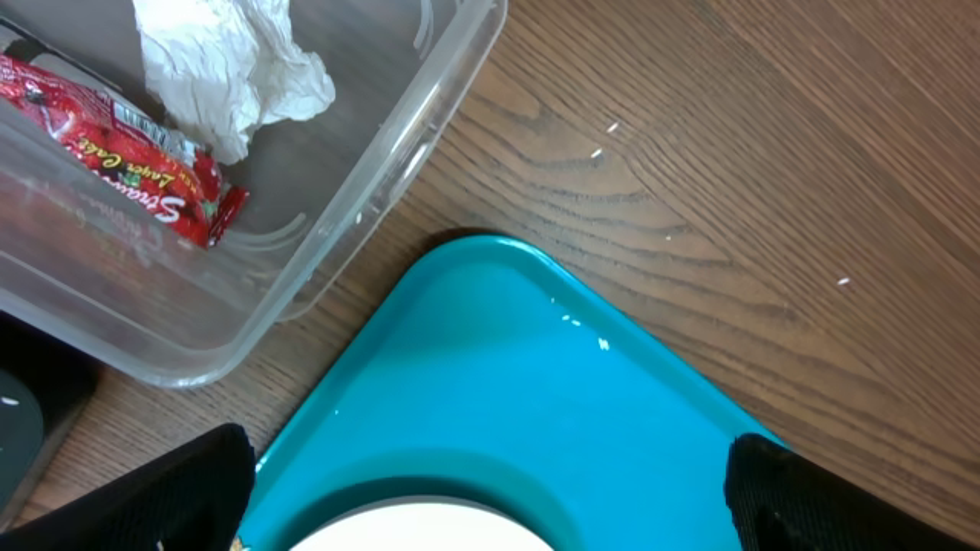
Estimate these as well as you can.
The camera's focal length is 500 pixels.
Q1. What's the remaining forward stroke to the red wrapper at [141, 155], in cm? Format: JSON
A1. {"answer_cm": 12.1}

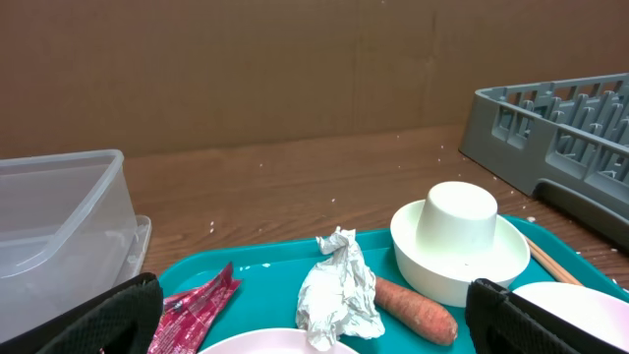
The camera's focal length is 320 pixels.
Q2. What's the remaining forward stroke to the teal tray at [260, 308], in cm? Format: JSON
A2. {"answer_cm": 13.6}

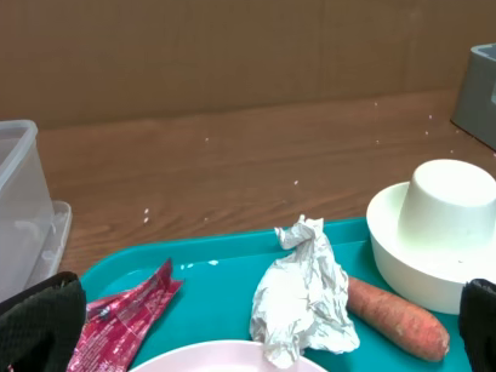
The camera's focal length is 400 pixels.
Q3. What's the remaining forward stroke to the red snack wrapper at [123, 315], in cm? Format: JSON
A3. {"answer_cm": 11.9}

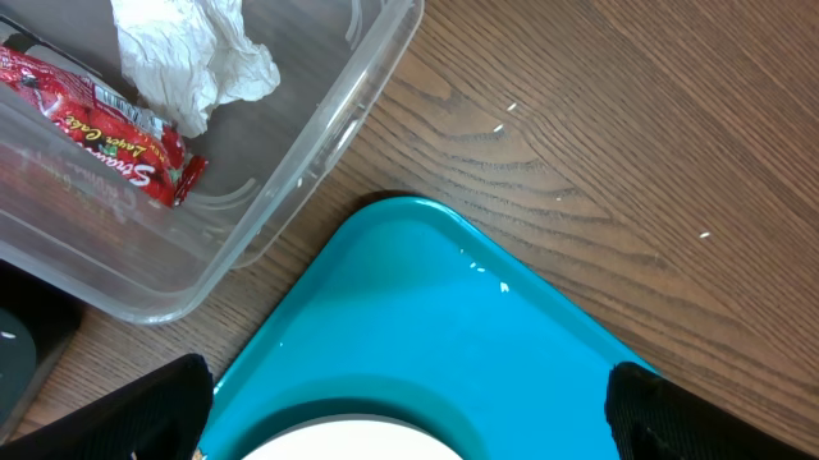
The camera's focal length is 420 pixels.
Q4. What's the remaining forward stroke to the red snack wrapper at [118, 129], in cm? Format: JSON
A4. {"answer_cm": 12.1}

